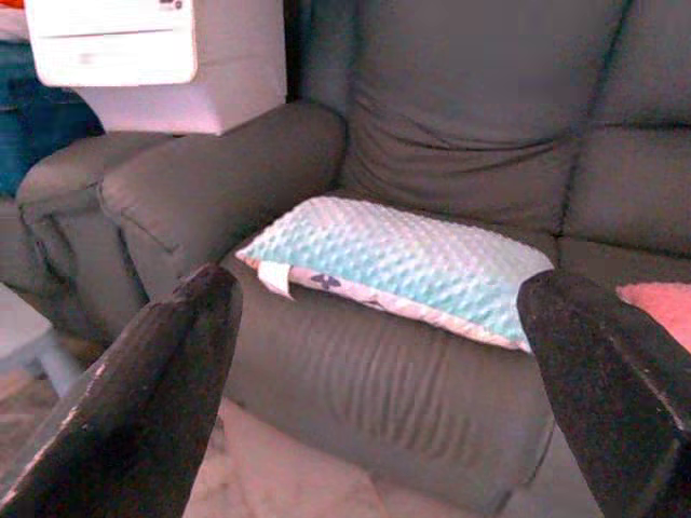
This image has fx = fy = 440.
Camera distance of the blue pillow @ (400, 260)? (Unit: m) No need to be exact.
0.57 m
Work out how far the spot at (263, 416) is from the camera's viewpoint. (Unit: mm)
799 mm
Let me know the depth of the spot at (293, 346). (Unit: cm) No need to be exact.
60 cm
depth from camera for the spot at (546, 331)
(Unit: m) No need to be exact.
0.09 m
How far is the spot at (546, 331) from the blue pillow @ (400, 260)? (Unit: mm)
479 mm
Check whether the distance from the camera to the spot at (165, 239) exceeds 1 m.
No
